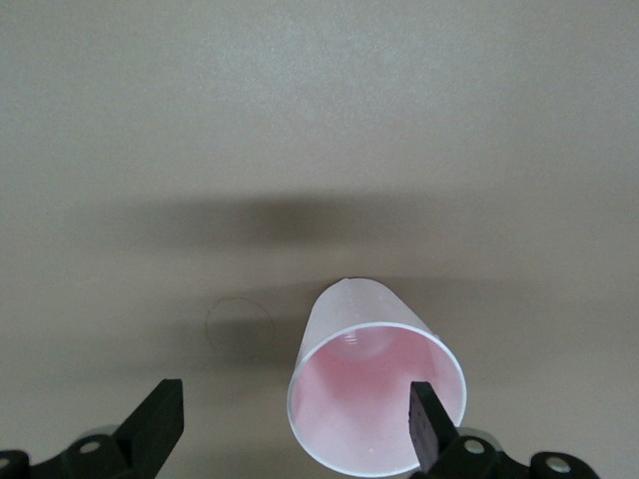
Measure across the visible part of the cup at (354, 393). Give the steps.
True size ≈ 7.6 cm
Opposite edges: (303, 446), (424, 324)
Size in the image = sqrt((424 - 303)^2 + (446 - 324)^2) = 172 px
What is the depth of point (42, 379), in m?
0.24
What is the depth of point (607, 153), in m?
0.22
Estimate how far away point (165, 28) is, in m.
0.20
